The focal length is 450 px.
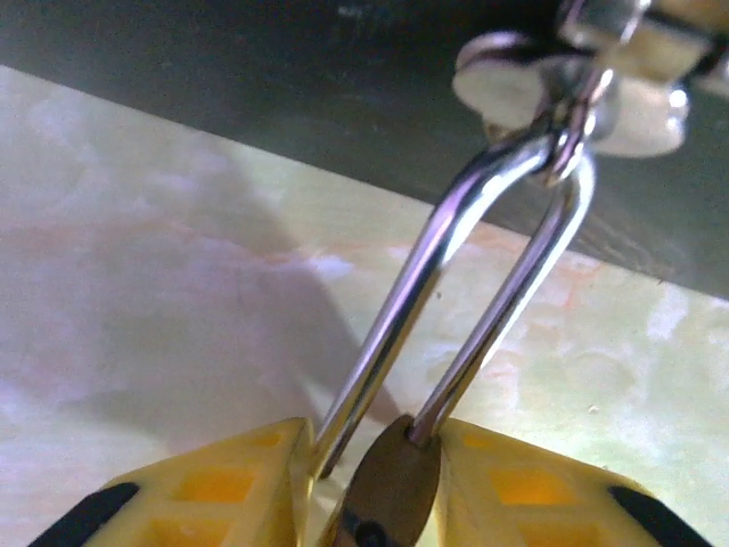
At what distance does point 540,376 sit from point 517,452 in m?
0.032

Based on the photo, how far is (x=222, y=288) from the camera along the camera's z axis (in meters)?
0.096

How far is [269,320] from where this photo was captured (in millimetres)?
96

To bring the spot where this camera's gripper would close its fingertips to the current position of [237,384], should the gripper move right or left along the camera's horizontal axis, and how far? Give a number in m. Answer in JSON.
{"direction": "left", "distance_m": 0.028}

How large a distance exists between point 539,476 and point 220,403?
0.063 metres

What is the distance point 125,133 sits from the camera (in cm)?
9.6

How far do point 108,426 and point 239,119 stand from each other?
0.069m

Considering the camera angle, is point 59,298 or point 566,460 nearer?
point 566,460

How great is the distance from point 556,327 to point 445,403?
3.7 cm

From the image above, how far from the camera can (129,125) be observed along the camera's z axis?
97mm

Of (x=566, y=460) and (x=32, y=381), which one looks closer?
(x=566, y=460)

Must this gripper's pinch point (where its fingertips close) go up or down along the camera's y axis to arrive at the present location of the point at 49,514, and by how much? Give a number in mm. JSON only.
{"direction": "down", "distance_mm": 19}

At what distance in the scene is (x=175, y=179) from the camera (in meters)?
0.097

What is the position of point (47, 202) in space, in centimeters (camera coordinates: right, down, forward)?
(-6.7, -1.5, 9.4)

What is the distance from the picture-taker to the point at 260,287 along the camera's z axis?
96mm

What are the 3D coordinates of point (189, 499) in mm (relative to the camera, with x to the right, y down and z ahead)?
(-27, 35, 68)

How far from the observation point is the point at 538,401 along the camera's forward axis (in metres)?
0.100

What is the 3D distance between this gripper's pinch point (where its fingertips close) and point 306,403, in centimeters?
1.4

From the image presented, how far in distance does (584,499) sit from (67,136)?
0.116 m

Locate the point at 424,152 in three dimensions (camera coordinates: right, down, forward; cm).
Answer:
(1.1, -2.3, 8.4)

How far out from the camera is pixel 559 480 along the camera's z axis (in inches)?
2.59

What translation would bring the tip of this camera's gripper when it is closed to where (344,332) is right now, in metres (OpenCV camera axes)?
(-0.005, -0.017, 0.002)

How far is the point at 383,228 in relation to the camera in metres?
0.100
